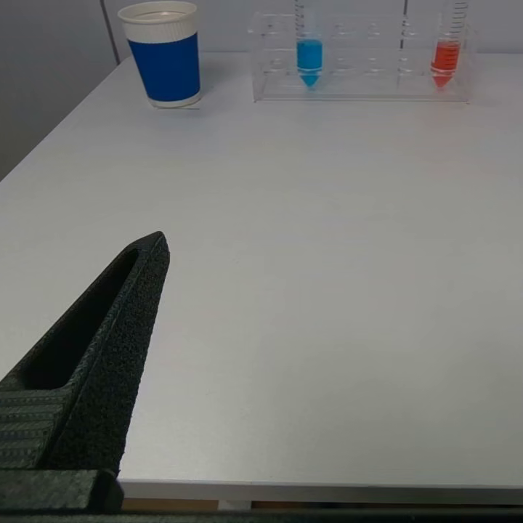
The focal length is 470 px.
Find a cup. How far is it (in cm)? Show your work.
Position in the image: (158, 22)
Opposite edges: (133, 56), (197, 52)
Apparent size = sqrt((197 - 133)**2 + (56 - 52)**2) = 64 px
Real size ~ 6.5 cm
Depth = focal length * real size / apparent size = 470 * 6.5 / 64 = 47.7 cm
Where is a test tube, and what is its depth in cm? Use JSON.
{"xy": [446, 67], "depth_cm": 52.7}
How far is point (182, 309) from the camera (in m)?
0.289
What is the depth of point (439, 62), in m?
0.527
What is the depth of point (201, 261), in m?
0.322
